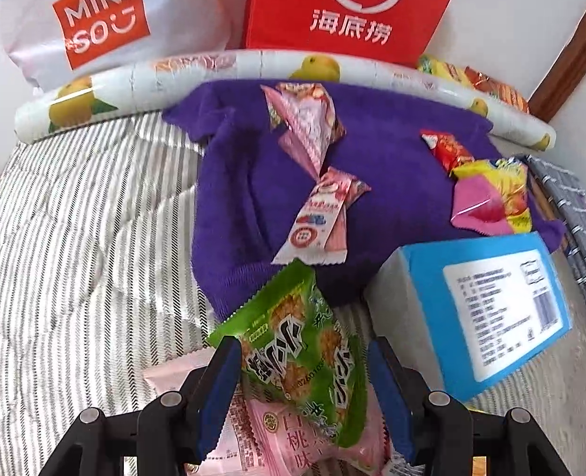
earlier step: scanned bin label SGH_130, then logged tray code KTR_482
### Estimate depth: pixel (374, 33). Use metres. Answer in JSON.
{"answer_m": 0.27}

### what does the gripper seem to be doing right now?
it looks like it's reaching for or gripping a green snack packet, maybe to pick it up or move it.

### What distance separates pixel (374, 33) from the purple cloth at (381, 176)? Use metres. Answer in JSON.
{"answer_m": 0.19}

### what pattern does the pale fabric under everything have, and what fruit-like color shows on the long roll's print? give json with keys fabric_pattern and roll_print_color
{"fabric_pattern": "striped", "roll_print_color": "yellow"}

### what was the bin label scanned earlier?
it was SGH_130

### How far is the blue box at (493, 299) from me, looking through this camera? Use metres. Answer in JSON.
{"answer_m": 0.13}

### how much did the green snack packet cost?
i can't tell its price from the photo.

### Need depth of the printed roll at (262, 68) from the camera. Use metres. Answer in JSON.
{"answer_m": 0.24}

